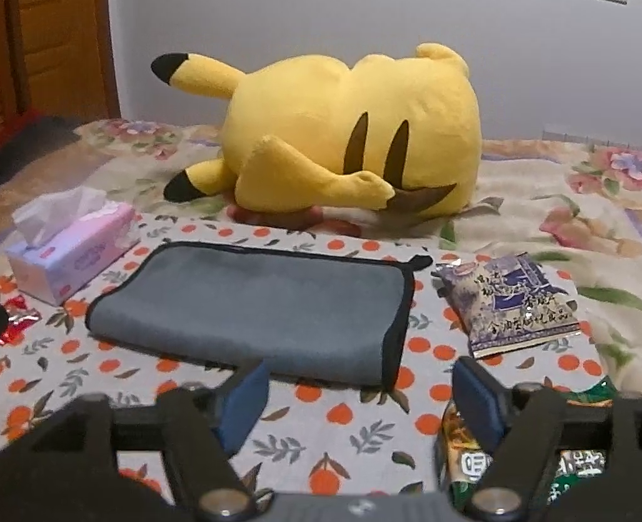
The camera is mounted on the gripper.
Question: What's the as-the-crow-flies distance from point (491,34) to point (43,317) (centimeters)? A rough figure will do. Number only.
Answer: 153

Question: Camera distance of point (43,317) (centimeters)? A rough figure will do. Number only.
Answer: 44

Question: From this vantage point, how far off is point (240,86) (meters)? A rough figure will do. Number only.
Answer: 0.64

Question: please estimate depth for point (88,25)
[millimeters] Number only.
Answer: 1582

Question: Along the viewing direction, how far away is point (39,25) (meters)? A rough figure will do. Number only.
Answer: 1.35

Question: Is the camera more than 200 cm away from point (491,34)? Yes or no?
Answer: No

